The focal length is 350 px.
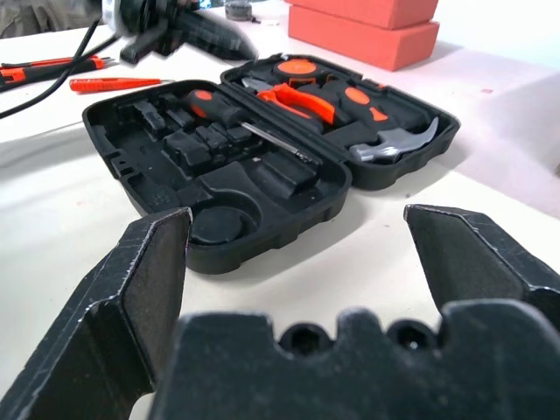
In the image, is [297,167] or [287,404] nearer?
[287,404]

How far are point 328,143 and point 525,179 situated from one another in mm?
173

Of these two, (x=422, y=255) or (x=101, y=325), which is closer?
(x=101, y=325)

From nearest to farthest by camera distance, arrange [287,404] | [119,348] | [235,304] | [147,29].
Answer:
[287,404] < [119,348] < [235,304] < [147,29]

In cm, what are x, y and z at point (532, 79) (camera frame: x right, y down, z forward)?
(36.8, -18.8, 49.5)

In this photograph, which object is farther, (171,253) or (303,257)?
(303,257)

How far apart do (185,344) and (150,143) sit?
0.30 m

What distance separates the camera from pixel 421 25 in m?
0.52

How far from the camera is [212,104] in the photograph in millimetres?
341

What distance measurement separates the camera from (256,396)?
1.51 inches

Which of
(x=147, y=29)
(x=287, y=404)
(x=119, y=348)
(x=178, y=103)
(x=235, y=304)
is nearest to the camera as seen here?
(x=287, y=404)

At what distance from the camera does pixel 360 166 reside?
0.864ft

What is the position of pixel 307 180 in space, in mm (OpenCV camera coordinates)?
(23, -22, 269)

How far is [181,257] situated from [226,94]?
0.30 m

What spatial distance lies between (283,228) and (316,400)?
178 mm

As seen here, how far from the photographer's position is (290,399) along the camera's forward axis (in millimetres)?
38

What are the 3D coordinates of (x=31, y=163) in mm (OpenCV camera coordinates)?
(-211, -40, 293)

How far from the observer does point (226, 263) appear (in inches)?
8.10

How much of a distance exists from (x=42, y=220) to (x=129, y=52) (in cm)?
14.5

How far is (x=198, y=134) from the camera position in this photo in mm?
312

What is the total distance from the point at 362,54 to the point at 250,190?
1.227ft

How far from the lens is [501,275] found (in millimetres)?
63

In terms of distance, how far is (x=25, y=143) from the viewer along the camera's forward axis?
31.7 centimetres
